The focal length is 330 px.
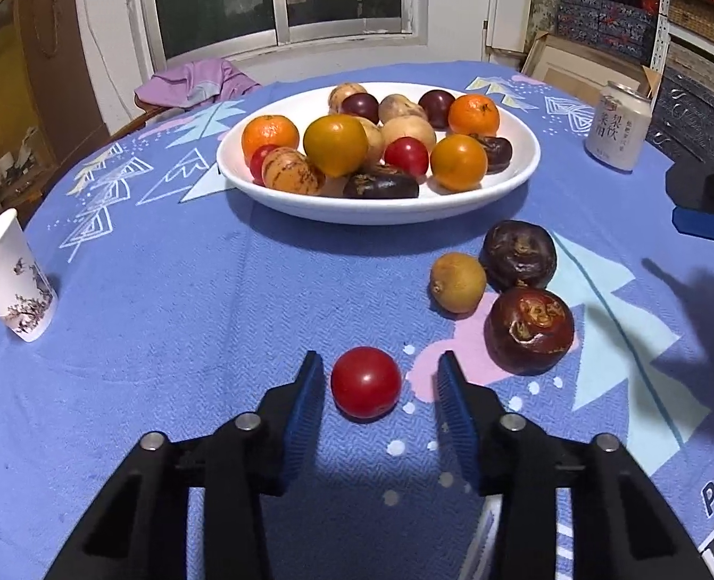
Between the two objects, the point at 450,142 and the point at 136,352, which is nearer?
the point at 136,352

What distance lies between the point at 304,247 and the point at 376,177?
2.32 inches

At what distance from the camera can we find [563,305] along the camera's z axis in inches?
5.04

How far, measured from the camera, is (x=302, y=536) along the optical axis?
9.5 cm

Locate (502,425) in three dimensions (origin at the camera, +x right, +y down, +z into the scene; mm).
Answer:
(36, 34, 71)

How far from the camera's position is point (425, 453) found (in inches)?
4.49

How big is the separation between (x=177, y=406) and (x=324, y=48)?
1.344 meters

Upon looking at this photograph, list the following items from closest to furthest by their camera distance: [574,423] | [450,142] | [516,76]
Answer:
[574,423] < [450,142] < [516,76]

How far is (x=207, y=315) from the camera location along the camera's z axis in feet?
0.540

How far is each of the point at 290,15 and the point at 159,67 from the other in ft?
1.919

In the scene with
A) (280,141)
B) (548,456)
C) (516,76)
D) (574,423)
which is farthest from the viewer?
(516,76)

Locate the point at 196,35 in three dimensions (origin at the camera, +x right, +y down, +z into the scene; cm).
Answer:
(-69.2, -103.3, 92.1)

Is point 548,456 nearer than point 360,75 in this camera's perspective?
Yes

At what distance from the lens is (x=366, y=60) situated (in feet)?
3.577

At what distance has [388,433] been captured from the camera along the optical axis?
0.396 ft

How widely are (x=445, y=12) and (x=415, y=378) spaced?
4.872 feet

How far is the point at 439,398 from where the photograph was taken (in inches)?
5.04

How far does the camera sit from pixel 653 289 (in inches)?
5.90

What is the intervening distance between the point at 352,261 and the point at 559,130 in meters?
0.331

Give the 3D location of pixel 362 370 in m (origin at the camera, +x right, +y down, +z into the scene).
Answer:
(0.002, 0.028, 0.110)

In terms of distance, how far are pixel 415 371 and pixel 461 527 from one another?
0.070 metres

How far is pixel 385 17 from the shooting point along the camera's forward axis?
104.2cm

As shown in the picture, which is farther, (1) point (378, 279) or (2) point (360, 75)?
(2) point (360, 75)
